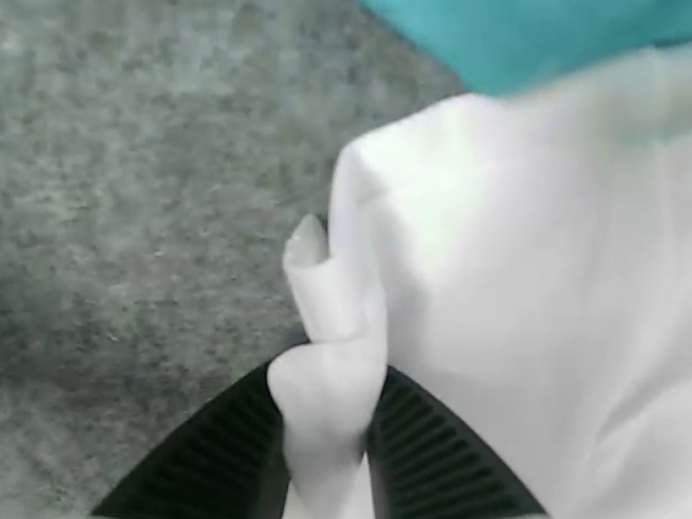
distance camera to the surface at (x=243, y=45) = 0.088 m.
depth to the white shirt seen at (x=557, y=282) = 0.101 m.
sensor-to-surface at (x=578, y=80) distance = 0.086 m.
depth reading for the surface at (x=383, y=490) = 0.088 m.
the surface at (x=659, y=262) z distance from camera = 0.098 m.
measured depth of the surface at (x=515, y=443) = 0.117 m.
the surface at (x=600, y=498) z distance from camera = 0.122 m.
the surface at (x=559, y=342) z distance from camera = 0.106 m.
